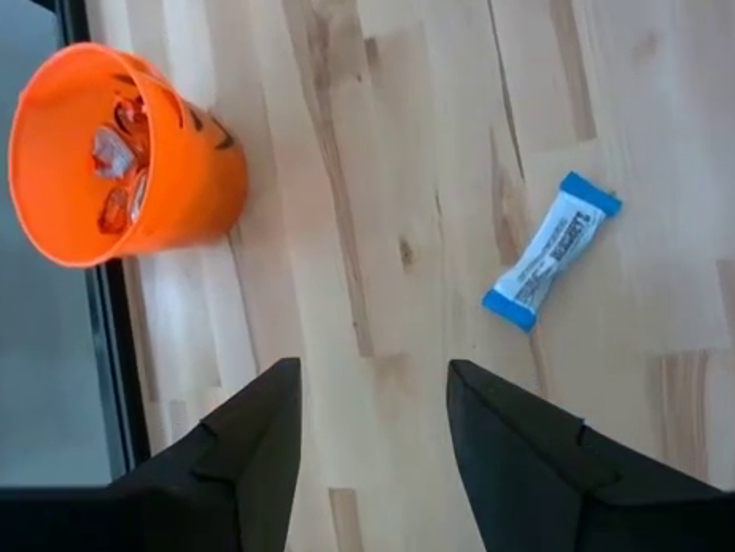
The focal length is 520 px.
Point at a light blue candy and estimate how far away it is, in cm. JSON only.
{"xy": [551, 252], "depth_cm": 30.2}
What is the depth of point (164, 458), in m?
0.064
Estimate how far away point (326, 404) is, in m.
0.391
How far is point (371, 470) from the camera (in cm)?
37.6
